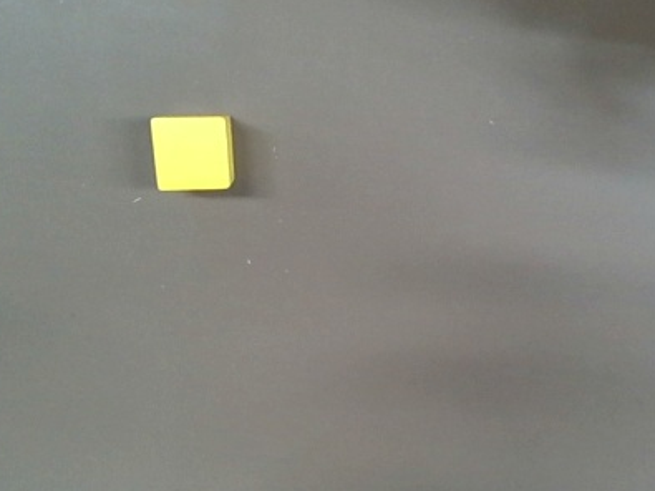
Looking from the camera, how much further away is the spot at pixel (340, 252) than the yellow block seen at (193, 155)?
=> 73 mm.
